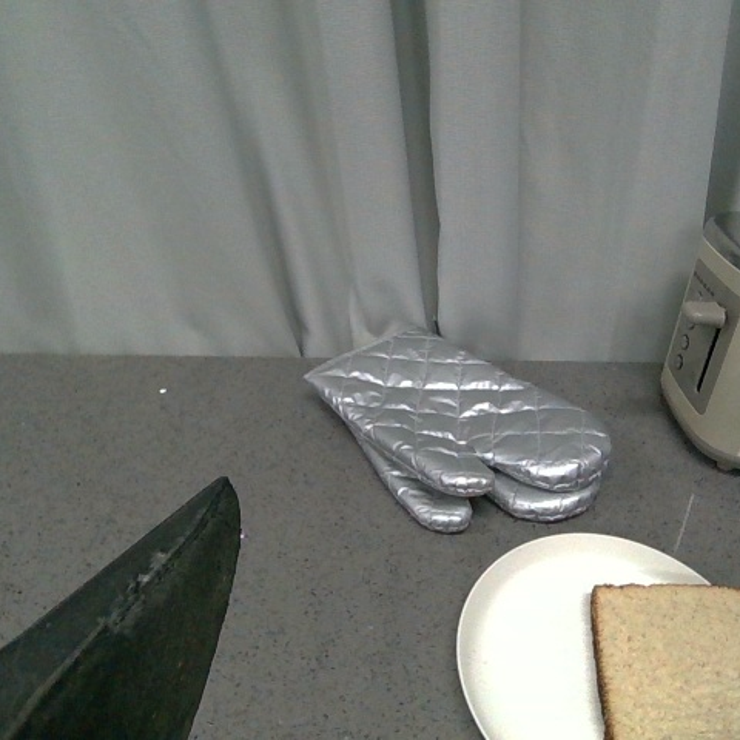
<question>What's the end-to-end length of the oven mitts seen at (463, 424)?
a. 16.9 inches b. 11.1 inches</question>
<answer>b</answer>
<question>Q: distance between the oven mitts seen at (463, 424) and the plate seen at (532, 640)?
a. 7.8 inches b. 3.6 inches</question>
<answer>a</answer>
<question>i need the depth for the plate seen at (532, 640)
a. 32.4 inches b. 15.7 inches</question>
<answer>b</answer>
<question>Depth estimate for the oven mitts seen at (463, 424), please.
a. 8.4 inches b. 21.4 inches c. 13.4 inches</question>
<answer>b</answer>
